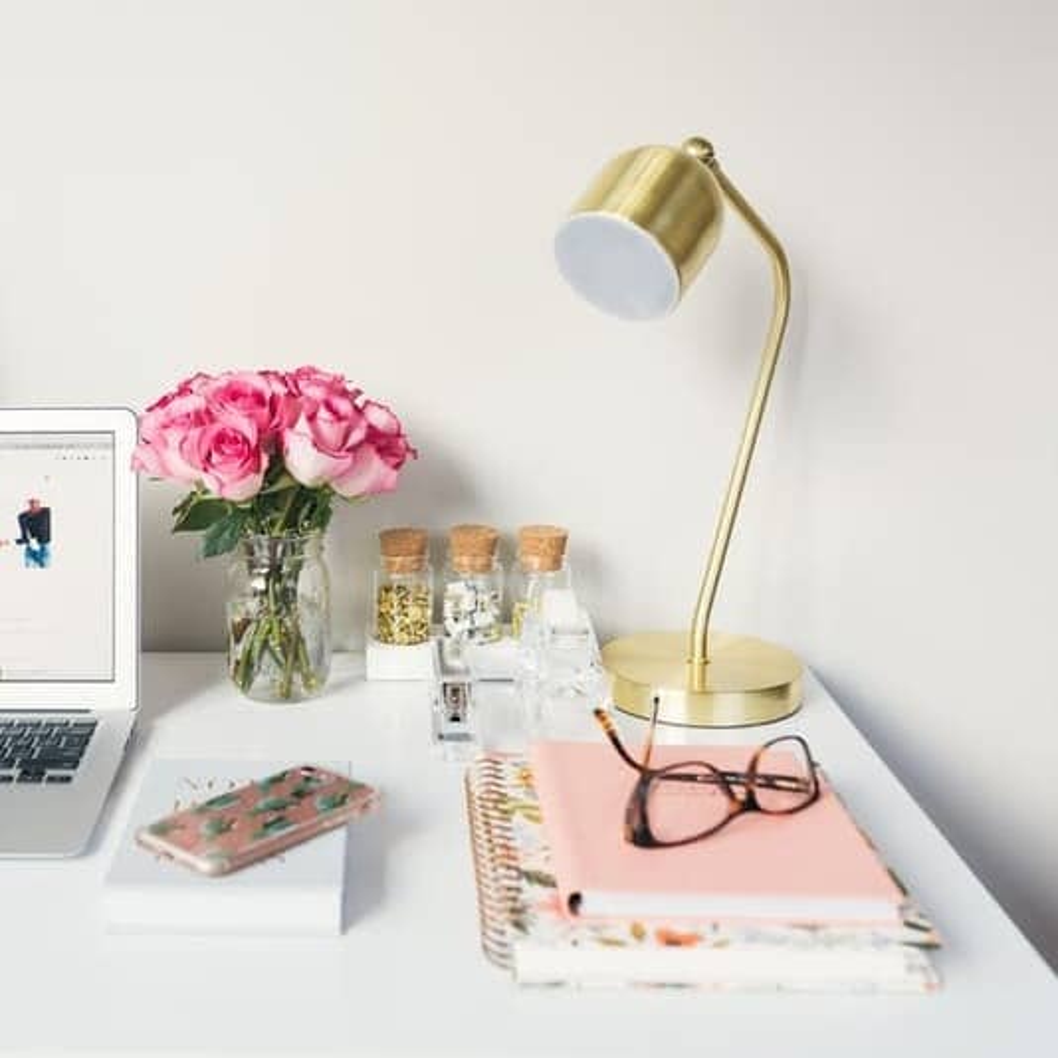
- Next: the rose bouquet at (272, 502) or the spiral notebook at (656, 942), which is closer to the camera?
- The spiral notebook, I think.
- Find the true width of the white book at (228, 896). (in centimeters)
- It's about 11.8 centimeters across.
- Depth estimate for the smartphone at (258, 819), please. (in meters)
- It's 1.150 meters away.
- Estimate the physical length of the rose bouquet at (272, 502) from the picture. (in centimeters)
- My estimate is 21.3 centimeters.
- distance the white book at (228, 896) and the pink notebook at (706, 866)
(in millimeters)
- Just about 247 millimeters.
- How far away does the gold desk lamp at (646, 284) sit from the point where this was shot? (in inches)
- Looks like 52.3 inches.
